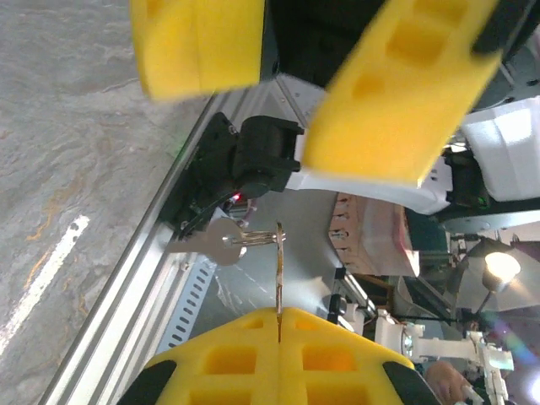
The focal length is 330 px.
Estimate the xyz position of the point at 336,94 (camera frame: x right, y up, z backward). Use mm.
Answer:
(12, 21, -65)

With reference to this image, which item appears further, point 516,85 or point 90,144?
point 90,144

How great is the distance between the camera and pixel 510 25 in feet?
0.218

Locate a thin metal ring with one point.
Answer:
(278, 262)

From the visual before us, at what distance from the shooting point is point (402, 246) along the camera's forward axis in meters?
0.699

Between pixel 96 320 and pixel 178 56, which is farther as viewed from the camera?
pixel 96 320

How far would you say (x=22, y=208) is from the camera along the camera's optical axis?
0.283 meters

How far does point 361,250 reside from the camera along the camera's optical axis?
767 mm

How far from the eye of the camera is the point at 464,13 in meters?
0.069

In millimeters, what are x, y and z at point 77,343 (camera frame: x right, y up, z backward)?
(-186, -133, -309)

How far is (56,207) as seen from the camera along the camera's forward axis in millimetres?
306

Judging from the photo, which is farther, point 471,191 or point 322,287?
point 322,287

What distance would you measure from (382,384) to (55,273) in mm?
329

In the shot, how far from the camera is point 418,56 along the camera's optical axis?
0.071 m

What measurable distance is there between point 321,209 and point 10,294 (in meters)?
0.614

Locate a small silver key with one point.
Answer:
(218, 243)

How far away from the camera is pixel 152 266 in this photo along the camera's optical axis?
38.7 cm

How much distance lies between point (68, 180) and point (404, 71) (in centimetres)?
33.8

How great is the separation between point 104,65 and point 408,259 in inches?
26.16
